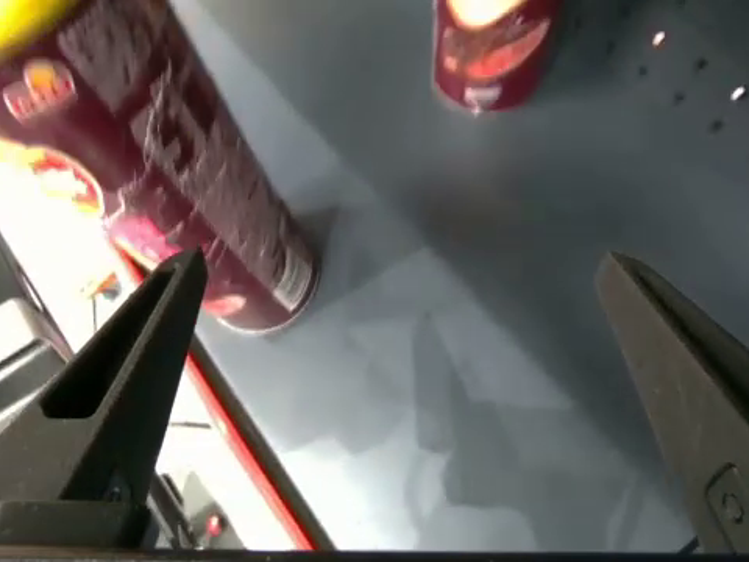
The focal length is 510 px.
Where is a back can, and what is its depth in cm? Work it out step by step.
Location: (498, 56)
Edge pixels: (434, 56), (546, 56)
Span in pixels = 546 - 434 = 112 px
Physical span ≈ 6.3 cm
Distance = focal length * physical span / span in pixels = 510 * 6.3 / 112 = 28.7 cm
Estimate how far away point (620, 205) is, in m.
0.286
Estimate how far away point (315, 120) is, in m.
0.344
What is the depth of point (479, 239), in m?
0.293
